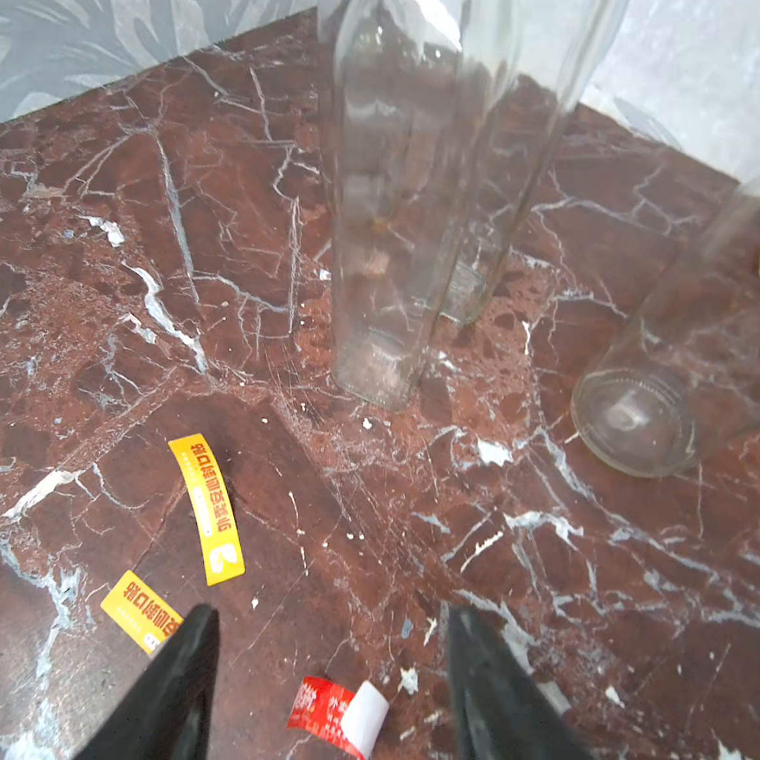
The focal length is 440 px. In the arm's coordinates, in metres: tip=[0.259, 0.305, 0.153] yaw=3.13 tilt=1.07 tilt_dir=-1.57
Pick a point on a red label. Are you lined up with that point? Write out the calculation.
Red label: pixel (321, 701)
Going straight down, the gripper lands at: (335, 665)
Offset right in the picture ≈ -0.007 m
Offset up in the picture ≈ -0.013 m
Picture right, in the arm's axes = (cos(yaw), sin(yaw)) = (cos(3.13), sin(3.13)) = (-1.000, 0.012)
Picture up, in the arm's axes = (-sin(yaw), cos(yaw)) = (-0.012, -1.000)
Move = offset right · picture right + offset up · picture up = -0.007 · (-1.000, 0.012) + (-0.013) · (-0.012, -1.000) = (0.007, 0.013) m
New position = tip + move = (0.259, 0.305) + (0.007, 0.013) = (0.266, 0.318) m
Distance to move = √(0.007² + 0.013²) = 0.015 m
Lined up (within 0.02 m)? 0.015 < 0.02, so yes
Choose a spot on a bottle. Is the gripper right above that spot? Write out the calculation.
Bottle: pixel (425, 54)
Going straight down, the gripper lands at: (335, 665)
Offset right in the picture ≈ 0.026 m
Offset up in the picture ≈ 0.135 m
Picture right, in the arm's axes = (cos(yaw), sin(yaw)) = (cos(3.13), sin(3.13)) = (-1.000, 0.012)
Picture up, in the arm's axes = (-sin(yaw), cos(yaw)) = (-0.012, -1.000)
Move = offset right · picture right + offset up · picture up = 0.026 · (-1.000, 0.012) + 0.135 · (-0.012, -1.000) = (-0.028, -0.135) m
New position = tip + move = (0.259, 0.305) + (-0.028, -0.135) = (0.231, 0.170) m
Distance to move = √((-0.028)² + (-0.135)²) = 0.138 m
Lined up (within 0.02 m)? 0.138 ≥ 0.02, so no
